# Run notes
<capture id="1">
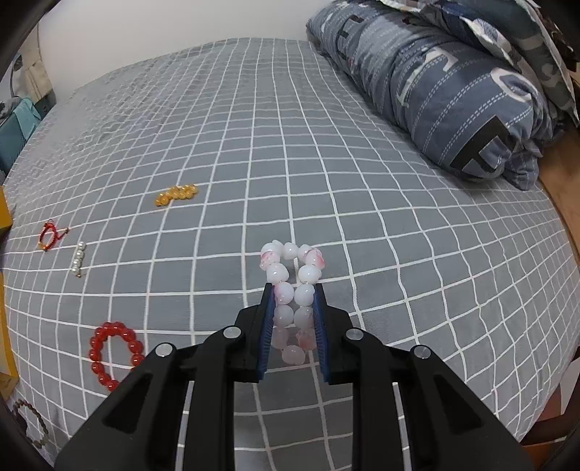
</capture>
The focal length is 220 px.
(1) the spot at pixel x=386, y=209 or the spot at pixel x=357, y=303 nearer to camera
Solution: The spot at pixel x=357, y=303
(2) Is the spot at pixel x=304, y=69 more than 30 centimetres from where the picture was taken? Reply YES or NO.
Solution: YES
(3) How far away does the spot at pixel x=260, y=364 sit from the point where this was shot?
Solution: 6.4 centimetres
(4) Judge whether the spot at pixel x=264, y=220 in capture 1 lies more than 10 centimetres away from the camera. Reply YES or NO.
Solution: YES
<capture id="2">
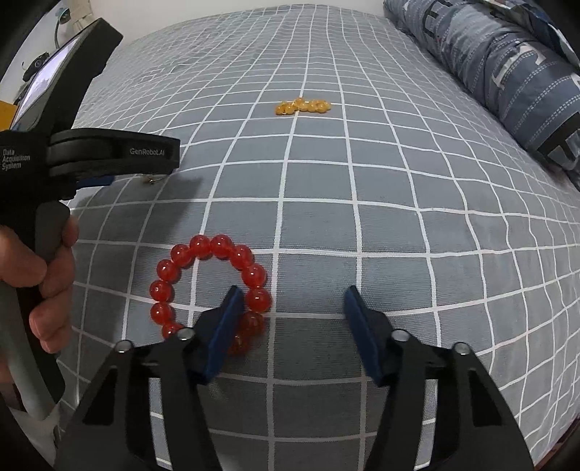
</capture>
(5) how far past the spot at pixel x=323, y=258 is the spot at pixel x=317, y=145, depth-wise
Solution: 4.9 centimetres
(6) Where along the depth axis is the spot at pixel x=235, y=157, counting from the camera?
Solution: 17.1 centimetres
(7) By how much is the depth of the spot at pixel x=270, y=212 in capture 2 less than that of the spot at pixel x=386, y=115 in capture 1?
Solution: 26.6 centimetres
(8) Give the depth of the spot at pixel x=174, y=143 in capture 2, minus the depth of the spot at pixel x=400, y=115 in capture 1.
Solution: -23.5 centimetres
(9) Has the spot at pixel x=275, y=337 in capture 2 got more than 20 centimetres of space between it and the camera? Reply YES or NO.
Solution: NO
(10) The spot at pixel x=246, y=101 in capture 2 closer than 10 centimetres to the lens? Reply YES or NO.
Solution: NO
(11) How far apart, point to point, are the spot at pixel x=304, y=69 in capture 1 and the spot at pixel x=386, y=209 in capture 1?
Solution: 57.9 centimetres
